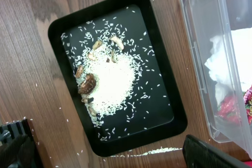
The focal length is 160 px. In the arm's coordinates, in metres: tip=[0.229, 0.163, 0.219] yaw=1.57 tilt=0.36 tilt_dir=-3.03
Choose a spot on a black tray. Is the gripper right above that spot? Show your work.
Black tray: pixel (165, 120)
Going straight down, the gripper lands at: (112, 92)
Gap right in the picture ≈ 0.111 m
Gap up in the picture ≈ -0.058 m
Picture right, in the arm's axes = (cos(yaw), sin(yaw)) = (cos(1.57), sin(1.57)) = (0.001, 1.000)
Picture up, in the arm's axes = (-sin(yaw), cos(yaw)) = (-1.000, 0.001)
Move = gap right · picture right + gap up · picture up = 0.111 · (0.001, 1.000) + (-0.058) · (-1.000, 0.001) = (0.058, 0.111) m
New position = tip + move = (0.229, 0.163) + (0.058, 0.111) = (0.287, 0.274) m
Distance to move = √(0.058² + 0.111²) = 0.125 m
Lined up (within 0.02 m)? 0.125 ≥ 0.02, so no
